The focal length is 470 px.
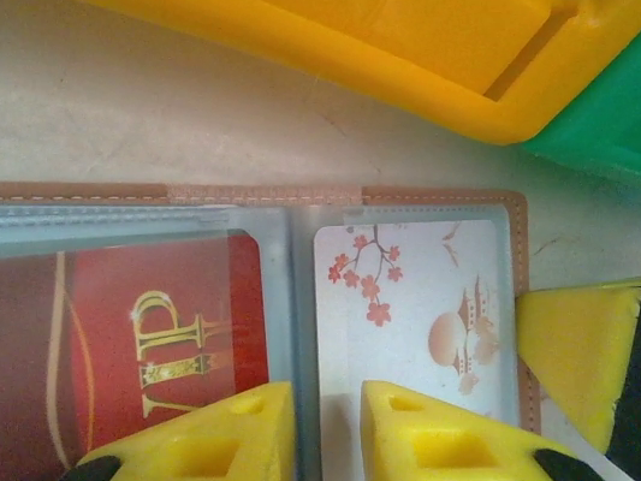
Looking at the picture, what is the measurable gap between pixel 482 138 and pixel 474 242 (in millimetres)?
35

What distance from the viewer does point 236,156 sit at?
0.328ft

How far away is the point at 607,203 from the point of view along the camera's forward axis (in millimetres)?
160

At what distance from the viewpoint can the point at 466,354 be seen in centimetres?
11.9

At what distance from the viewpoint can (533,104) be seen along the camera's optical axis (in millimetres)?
88

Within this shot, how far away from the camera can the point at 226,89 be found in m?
0.10

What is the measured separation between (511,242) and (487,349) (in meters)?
0.03

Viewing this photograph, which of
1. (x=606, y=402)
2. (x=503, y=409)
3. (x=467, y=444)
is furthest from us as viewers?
(x=503, y=409)

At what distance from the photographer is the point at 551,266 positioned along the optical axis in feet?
0.48

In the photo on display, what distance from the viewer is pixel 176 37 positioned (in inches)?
3.69

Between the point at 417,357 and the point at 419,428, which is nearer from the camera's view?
the point at 419,428

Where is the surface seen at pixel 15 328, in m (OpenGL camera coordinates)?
(-0.051, -0.015, -0.078)

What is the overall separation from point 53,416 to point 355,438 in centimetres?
5.9

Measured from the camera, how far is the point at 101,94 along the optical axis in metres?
0.09

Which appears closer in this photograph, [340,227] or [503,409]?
[340,227]

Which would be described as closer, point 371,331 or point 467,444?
point 467,444

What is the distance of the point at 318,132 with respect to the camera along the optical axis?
4.28 inches

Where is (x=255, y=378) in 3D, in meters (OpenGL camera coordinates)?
(-0.013, -0.027, -0.094)

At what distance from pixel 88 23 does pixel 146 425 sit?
7.5 cm

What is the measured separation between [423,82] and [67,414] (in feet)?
0.28

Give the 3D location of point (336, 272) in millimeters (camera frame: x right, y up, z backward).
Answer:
(3, -7, -103)

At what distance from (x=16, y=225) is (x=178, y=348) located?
0.04 metres

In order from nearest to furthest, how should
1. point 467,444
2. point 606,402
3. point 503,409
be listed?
point 467,444 → point 606,402 → point 503,409
